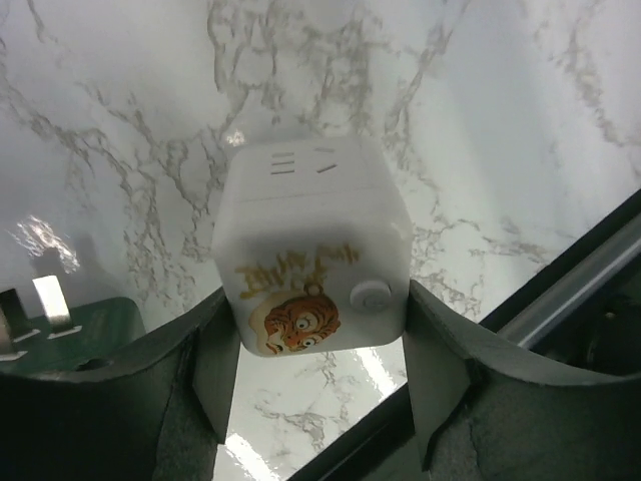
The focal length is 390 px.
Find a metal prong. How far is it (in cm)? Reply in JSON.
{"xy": [47, 286], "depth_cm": 13.8}
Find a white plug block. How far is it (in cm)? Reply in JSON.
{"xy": [312, 230], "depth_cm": 10.6}
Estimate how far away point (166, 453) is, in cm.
7.8
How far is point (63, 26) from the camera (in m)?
0.137
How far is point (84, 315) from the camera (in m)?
0.150
